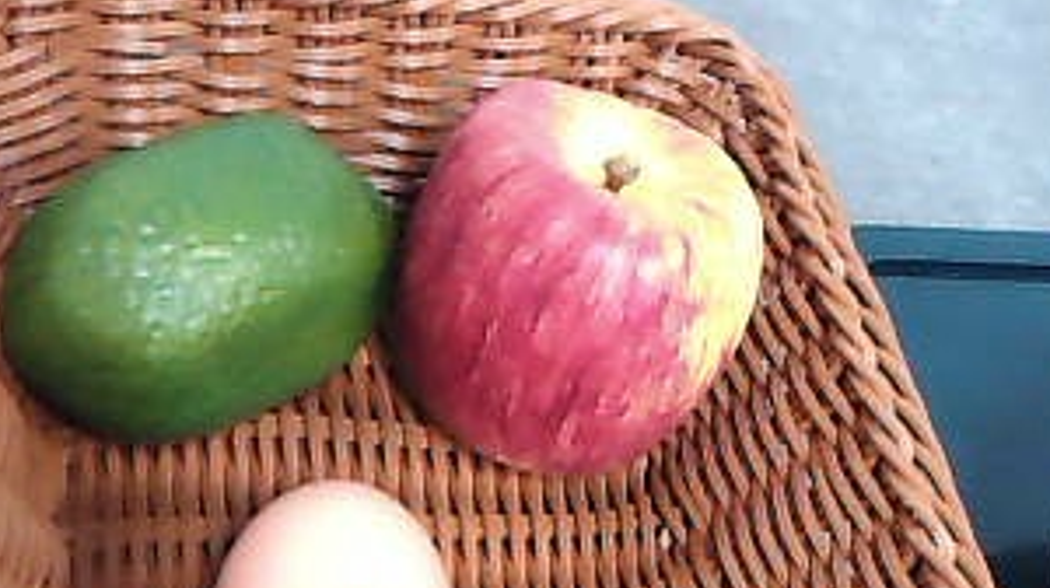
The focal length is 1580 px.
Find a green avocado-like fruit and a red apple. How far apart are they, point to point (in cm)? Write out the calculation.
Green avocado-like fruit: at (204, 274), depth: about 28.3 cm
Red apple: at (579, 285), depth: about 29.1 cm
Difference in the image plane: about 6.7 cm
Depth difference = 29.1 - 28.3 = 0.8 cm
Distance = sqrt(difference in the image plane^2 + depth difference^2) = sqrt(6.7^2 + 0.8^2) = 6.7 cm
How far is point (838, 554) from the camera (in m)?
0.313
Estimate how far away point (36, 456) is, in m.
0.299
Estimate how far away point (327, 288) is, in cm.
29.9
